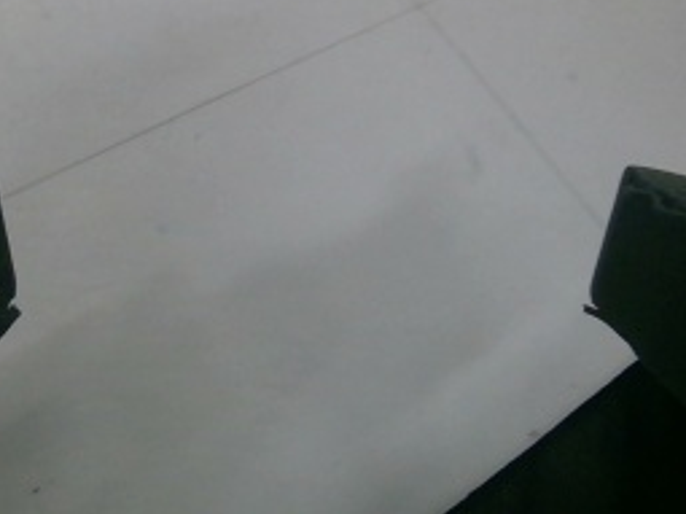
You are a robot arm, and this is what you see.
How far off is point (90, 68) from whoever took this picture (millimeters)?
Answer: 138 mm
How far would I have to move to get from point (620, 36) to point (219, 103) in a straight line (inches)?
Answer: 4.8 in
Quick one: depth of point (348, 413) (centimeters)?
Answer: 12.4 cm
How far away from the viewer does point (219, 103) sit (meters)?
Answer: 0.143 m
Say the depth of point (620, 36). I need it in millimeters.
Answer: 183 mm
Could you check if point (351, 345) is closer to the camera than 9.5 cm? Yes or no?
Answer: no
